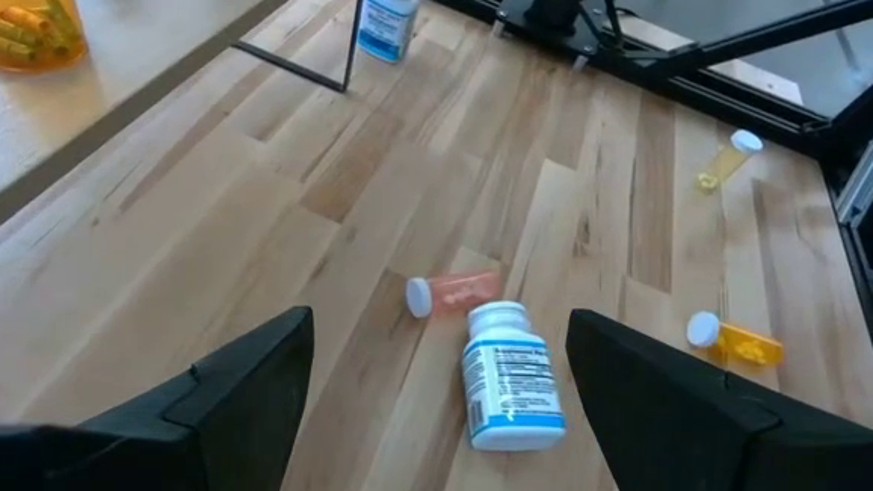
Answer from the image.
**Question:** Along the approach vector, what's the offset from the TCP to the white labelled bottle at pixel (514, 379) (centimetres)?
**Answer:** 14.2 centimetres

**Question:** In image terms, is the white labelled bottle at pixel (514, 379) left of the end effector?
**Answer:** No

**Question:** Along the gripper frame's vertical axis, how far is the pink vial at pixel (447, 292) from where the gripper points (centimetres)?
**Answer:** Down by 9.0 centimetres

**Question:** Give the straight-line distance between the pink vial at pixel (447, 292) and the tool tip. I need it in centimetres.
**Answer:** 23.2 centimetres

